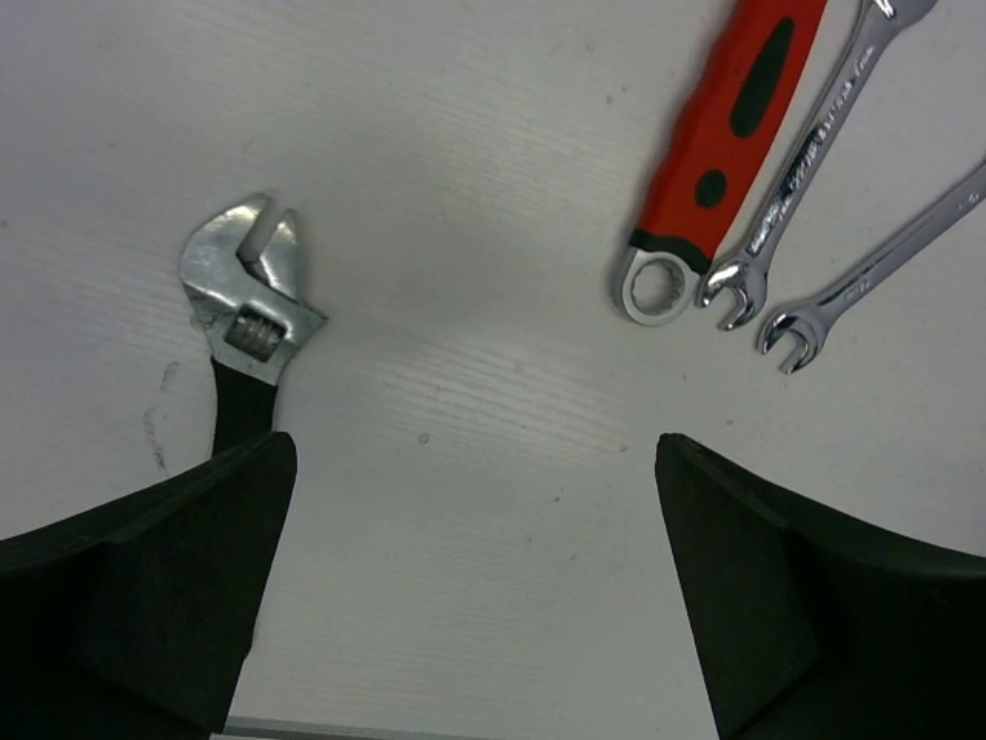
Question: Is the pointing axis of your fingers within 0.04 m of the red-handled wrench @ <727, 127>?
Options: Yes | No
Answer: No

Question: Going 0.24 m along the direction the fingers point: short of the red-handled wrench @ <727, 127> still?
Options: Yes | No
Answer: No

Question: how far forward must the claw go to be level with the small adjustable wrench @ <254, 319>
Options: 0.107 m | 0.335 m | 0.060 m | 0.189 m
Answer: 0.060 m

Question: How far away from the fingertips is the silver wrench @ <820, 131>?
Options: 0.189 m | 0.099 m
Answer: 0.189 m

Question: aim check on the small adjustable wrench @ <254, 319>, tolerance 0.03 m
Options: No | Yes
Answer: No

